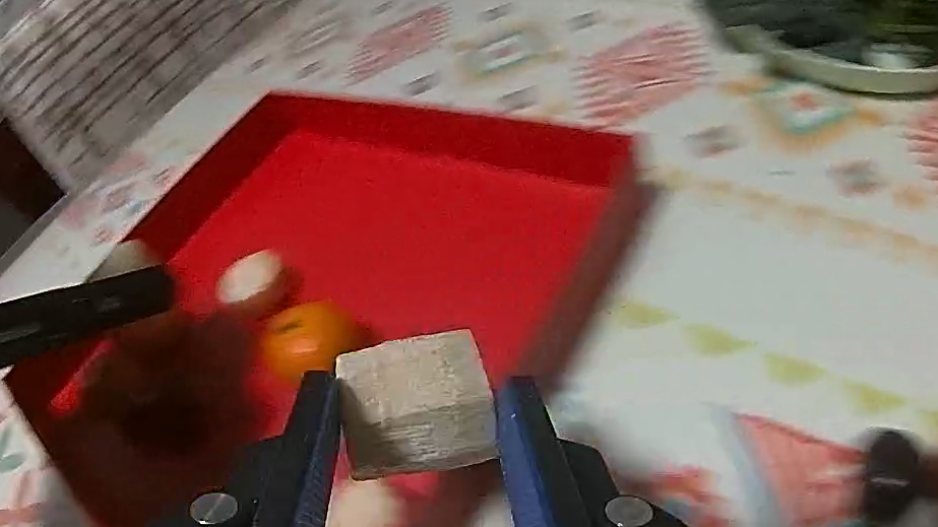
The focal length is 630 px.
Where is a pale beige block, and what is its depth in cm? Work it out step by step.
Location: (419, 405)
Endpoints: (406, 339), (426, 471)
Span in the image = √((426 − 406)² + (471 − 339)²) = 134 px
Physical span ≈ 2.8 cm
Distance from the camera = focal length × physical span / span in the image = 630 × 2.8 / 134 = 13.2 cm
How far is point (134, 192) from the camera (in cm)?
42.5
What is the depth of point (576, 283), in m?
0.21
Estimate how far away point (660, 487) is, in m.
0.17
